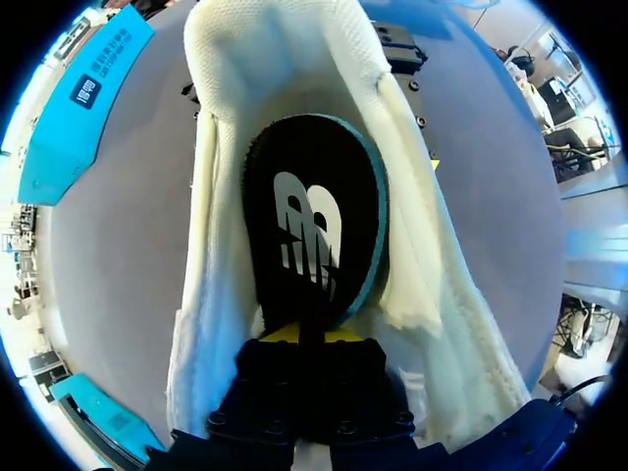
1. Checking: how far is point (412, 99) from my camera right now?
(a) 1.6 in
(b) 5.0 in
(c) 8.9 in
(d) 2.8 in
d
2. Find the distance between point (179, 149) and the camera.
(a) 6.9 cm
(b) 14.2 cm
b
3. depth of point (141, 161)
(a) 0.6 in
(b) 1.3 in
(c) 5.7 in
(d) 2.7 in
c
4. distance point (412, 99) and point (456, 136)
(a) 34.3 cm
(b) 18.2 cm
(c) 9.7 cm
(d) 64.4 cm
c
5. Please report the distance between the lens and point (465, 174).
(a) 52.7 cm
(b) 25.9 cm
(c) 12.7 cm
c
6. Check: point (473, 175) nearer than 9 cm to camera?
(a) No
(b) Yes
a
